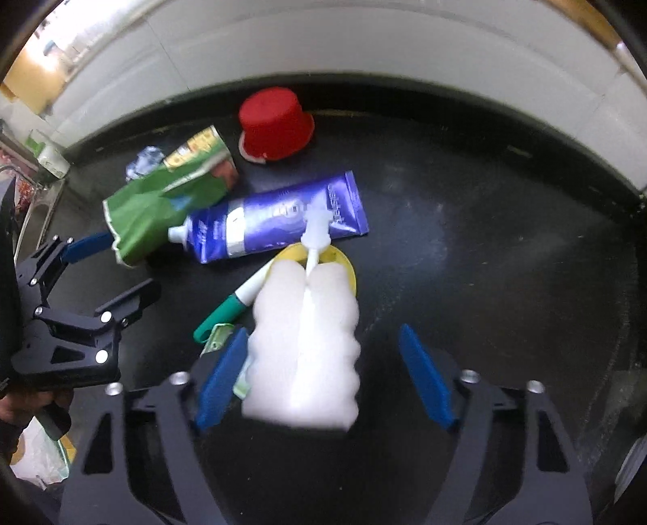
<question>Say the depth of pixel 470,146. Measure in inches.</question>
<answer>Estimated at 7.2 in.</answer>
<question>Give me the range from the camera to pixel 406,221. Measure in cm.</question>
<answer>Pixel 406,221 sits about 17.1 cm away.</answer>
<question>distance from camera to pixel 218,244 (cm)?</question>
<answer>Somewhere near 16.8 cm.</answer>
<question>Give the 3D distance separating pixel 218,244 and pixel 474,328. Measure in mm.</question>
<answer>Straight line: 190 mm.</answer>
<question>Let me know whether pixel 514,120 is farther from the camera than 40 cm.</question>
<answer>No</answer>
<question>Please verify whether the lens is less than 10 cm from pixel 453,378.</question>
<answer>Yes</answer>
